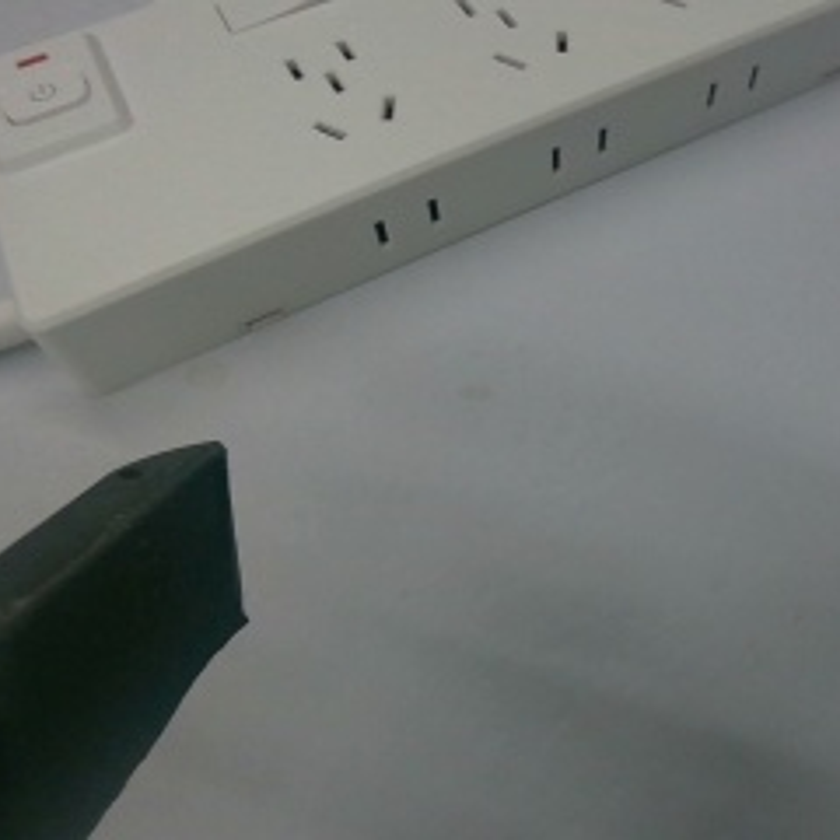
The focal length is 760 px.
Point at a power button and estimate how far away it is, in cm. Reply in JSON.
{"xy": [50, 89], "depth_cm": 16.8}
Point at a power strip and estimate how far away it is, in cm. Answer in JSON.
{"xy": [236, 148], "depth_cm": 16.1}
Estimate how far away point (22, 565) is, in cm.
6.5
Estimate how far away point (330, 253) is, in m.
0.163
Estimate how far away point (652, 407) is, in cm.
15.7
